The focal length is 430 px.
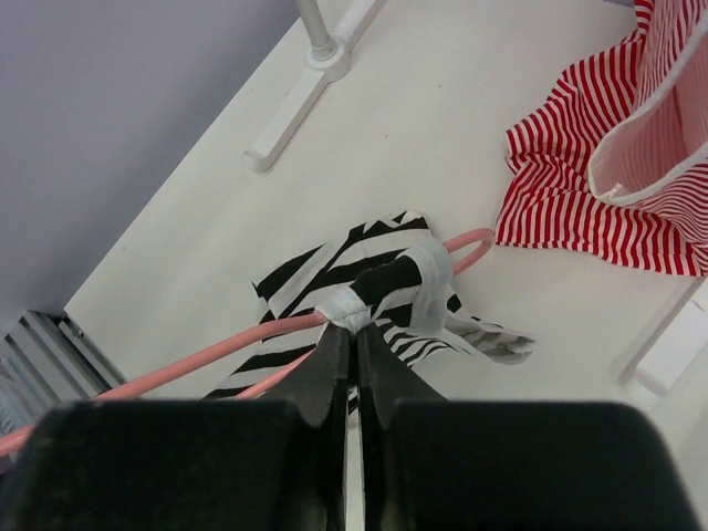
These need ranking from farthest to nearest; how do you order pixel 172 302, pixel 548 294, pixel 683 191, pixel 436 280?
1. pixel 172 302
2. pixel 548 294
3. pixel 683 191
4. pixel 436 280

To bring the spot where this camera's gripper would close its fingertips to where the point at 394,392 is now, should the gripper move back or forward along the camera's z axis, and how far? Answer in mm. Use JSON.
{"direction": "back", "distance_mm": 66}

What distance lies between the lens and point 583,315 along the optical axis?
40.6cm

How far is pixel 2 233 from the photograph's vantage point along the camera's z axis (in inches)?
20.56

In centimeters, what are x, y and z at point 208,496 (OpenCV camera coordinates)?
(-1.0, 1.6, 3.0)

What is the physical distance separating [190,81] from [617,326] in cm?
60.8

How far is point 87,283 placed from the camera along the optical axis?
23.07 inches

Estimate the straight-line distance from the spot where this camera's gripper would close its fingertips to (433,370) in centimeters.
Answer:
29.9

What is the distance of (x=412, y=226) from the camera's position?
47.4 centimetres

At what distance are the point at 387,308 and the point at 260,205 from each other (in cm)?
42.9

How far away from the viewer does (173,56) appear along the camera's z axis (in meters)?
0.568

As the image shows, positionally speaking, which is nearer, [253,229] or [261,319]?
[261,319]

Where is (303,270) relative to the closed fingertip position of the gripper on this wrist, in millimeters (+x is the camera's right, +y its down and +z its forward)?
(-61, -19, 346)

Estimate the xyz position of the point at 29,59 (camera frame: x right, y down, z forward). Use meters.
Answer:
(-0.348, -0.223, 0.453)

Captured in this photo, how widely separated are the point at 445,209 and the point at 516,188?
0.076 meters

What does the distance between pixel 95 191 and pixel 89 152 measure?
5.7cm

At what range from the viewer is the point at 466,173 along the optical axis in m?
0.485

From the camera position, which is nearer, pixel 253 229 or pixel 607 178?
pixel 607 178

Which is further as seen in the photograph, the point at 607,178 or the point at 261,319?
the point at 261,319

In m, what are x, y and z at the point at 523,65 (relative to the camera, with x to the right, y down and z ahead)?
(0.196, -0.243, 0.510)

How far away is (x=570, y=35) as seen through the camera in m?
0.506

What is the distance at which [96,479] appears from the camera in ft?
0.100

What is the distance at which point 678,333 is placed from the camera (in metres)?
0.363

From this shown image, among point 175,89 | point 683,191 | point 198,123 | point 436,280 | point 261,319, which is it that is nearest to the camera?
point 436,280

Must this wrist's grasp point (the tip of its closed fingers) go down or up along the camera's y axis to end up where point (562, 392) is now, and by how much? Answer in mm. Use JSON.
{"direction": "down", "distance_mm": 91}

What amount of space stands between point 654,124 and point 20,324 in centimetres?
74.3

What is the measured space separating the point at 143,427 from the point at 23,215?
641mm
